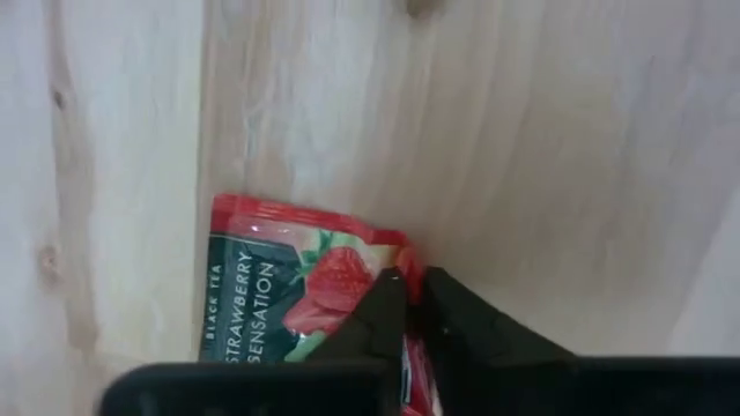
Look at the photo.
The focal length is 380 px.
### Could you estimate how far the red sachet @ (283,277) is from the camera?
9.2 cm

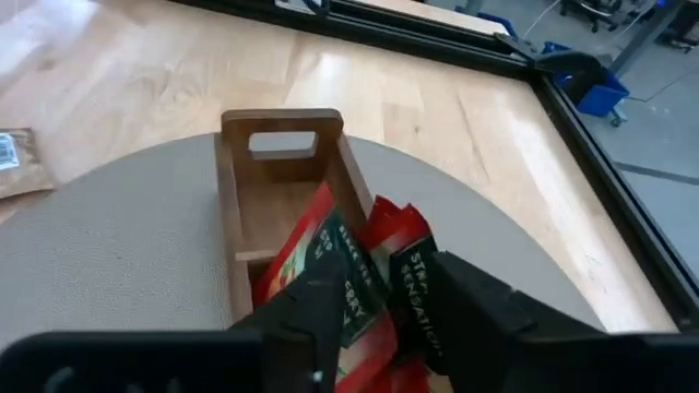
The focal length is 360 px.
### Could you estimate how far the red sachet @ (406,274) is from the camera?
11.1 cm

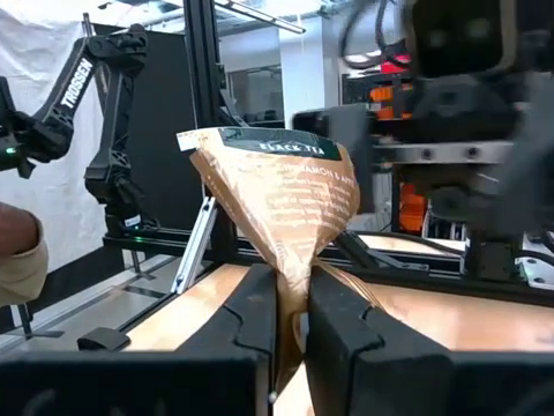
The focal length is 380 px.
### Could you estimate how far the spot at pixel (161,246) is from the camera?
63.4 cm

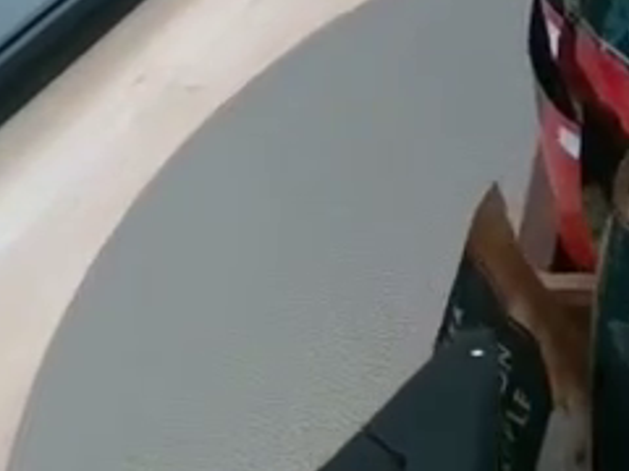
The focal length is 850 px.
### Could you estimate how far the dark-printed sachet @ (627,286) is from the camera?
10.4 cm

